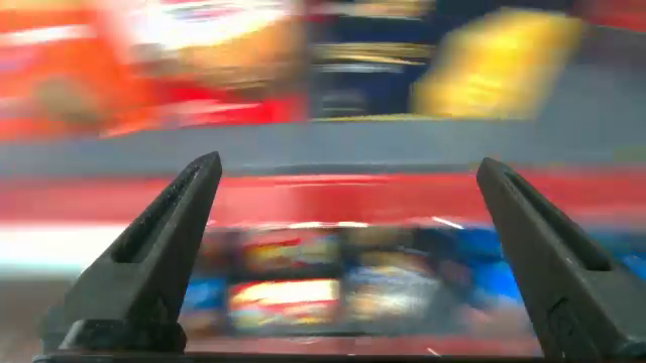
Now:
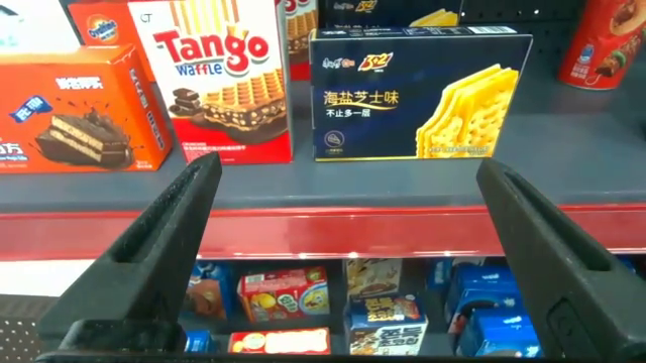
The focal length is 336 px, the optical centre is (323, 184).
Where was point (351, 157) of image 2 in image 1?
[361, 116]
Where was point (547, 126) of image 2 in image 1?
[576, 79]
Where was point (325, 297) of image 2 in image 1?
[331, 250]
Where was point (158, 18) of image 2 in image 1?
out of view
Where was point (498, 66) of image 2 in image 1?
[533, 14]
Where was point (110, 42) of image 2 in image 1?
out of view
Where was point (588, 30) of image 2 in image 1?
out of view
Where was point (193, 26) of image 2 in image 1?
out of view
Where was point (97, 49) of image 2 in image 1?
out of view
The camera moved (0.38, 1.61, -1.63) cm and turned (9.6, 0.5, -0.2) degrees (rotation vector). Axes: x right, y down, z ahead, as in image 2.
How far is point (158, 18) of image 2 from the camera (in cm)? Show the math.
Same point in image 1: out of view, so can't triangulate
Estimated depth ≈ 22.2 cm
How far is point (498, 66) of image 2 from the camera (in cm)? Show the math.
Same point in image 1: (533, 14)
Lens distortion: small
Without the rotation = (533, 14) rotated by (-9.6, -0.5, 0.2) degrees = (516, 81)
Shift in x = 516 - 498 = 18 px
Pixels from centre = 516 - 323 = 193 px
Depth = (focal length * move right - pixels from centre * move ahead) / shift = (336 * 0.38 - 193 * (-1.63)) / 18 = (127.68 - (-314.59)) / 18 = 442.27 / 18 = 24.6 cm
